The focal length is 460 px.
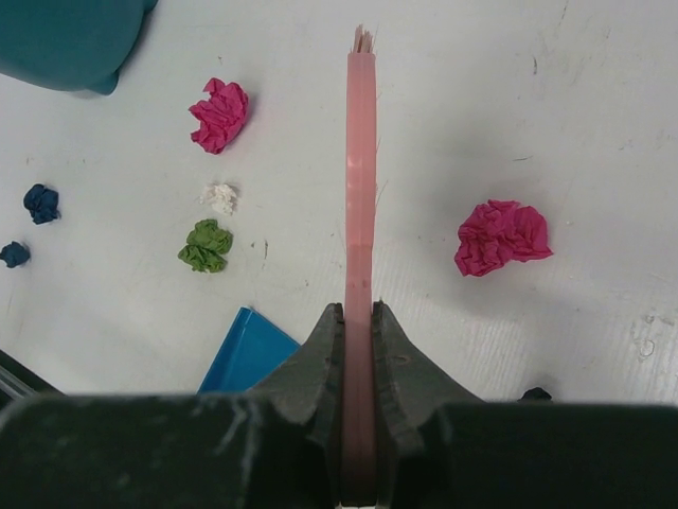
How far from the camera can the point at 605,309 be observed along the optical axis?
279 mm

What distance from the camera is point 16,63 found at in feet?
1.588

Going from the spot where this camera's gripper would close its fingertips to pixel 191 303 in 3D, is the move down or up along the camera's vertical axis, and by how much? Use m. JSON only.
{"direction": "down", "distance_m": 0.030}

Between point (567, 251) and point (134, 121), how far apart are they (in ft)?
1.609

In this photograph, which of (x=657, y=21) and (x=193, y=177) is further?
(x=193, y=177)

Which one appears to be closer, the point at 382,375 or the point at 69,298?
the point at 382,375

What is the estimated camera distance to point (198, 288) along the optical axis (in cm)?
46.2

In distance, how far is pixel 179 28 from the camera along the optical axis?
1.721ft

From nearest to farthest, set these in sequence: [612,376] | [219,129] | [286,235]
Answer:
[612,376]
[286,235]
[219,129]

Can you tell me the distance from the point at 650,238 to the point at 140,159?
0.504m

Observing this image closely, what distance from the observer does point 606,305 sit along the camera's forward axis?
279 millimetres

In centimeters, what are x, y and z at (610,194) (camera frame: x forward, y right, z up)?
(28.5, 17.6, 3.9)

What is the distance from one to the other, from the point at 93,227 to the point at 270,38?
310mm

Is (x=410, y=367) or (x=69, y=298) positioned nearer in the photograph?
(x=410, y=367)

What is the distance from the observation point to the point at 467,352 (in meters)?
0.320

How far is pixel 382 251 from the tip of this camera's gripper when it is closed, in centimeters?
21.7

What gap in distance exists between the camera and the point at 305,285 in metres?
0.398

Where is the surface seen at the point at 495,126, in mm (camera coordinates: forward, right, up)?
(329, 115, 93)

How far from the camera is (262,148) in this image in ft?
1.446

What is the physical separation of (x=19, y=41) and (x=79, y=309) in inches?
11.35

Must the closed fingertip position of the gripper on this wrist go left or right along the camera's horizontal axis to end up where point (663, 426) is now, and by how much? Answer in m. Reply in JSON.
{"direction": "right", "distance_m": 0.017}

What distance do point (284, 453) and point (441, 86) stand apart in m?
0.358

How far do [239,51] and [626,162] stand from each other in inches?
14.66

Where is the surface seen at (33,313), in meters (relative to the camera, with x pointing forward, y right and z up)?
(0.607, -0.393, -0.076)

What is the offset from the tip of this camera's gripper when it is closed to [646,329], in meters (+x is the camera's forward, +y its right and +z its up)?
(0.117, 0.181, -0.026)

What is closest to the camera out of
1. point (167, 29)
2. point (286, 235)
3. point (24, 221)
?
point (286, 235)

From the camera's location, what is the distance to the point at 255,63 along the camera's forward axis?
0.458 metres
